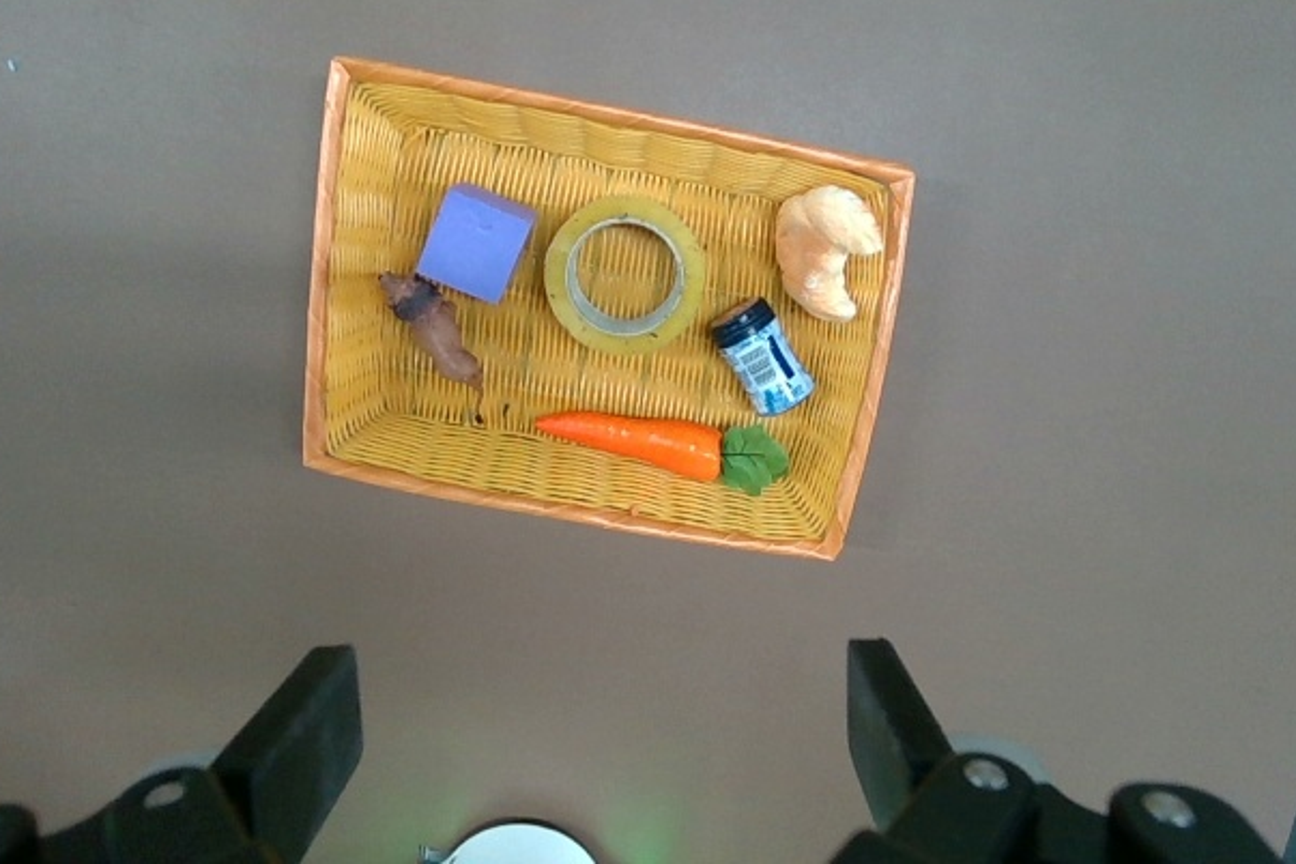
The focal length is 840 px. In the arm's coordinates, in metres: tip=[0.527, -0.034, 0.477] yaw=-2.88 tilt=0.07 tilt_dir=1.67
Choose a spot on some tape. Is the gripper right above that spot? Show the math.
Tape: pixel (615, 336)
Where the gripper would land: (646, 316)
Gap right in the image ≈ -0.020 m
Gap up in the image ≈ -0.010 m
Image right, in the arm's axes = (cos(yaw), sin(yaw)) = (cos(-2.88), sin(-2.88)) = (-0.966, -0.259)
Image up, in the arm's axes = (-sin(yaw), cos(yaw)) = (0.259, -0.966)
Move = gap right × image right + gap up × image up = -0.020 × (-0.966, -0.259) + (-0.010) × (0.259, -0.966) = (0.017, 0.015) m
Goal = tip + move = (0.527, -0.034) + (0.017, 0.015) = (0.544, -0.019) m
Length of the move = √(0.017² + 0.015²) = 0.023 m
Lined up (within 0.02 m)? 0.023 ≥ 0.02, so no
